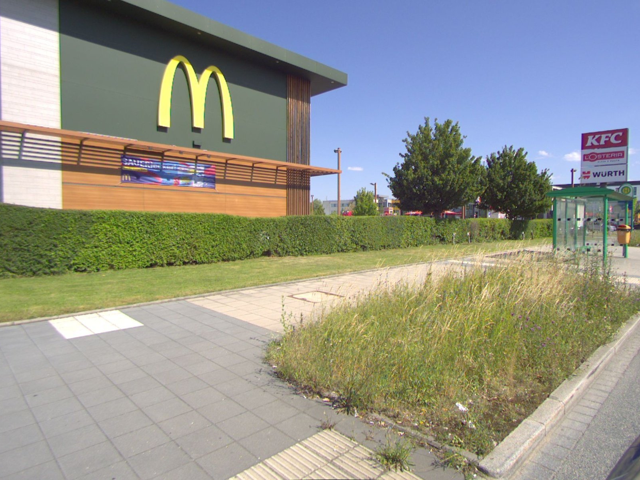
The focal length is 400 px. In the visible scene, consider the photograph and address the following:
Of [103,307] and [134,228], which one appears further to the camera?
[134,228]

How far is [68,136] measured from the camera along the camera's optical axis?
1402 centimetres

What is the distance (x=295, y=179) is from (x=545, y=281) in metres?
16.8

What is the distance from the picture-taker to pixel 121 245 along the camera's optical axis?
33.2 feet

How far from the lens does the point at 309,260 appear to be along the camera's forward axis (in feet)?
41.1

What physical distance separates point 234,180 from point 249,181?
0.81m

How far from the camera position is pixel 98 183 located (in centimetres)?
1507

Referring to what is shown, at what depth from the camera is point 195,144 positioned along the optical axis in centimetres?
1759

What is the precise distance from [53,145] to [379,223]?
483 inches

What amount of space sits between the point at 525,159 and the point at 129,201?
78.6 feet

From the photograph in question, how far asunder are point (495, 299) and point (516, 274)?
0.49 metres

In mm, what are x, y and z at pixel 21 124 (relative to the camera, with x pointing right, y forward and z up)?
(-9245, 12677, 3456)

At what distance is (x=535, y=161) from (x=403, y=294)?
80.4ft

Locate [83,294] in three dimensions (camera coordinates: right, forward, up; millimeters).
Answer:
(-4179, 7216, -924)

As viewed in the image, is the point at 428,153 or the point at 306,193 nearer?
the point at 428,153

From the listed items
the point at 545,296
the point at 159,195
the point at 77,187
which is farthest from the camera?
the point at 159,195

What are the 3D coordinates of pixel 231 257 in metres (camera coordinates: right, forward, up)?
(-2.69, 12.17, -0.51)

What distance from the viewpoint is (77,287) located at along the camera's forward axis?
7.86m

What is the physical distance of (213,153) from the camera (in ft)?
56.0

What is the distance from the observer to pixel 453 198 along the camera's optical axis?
65.3 ft

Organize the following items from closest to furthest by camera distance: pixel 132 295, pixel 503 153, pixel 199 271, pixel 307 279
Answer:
1. pixel 132 295
2. pixel 307 279
3. pixel 199 271
4. pixel 503 153

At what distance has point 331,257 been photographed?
13.4 metres

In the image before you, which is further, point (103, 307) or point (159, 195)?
point (159, 195)
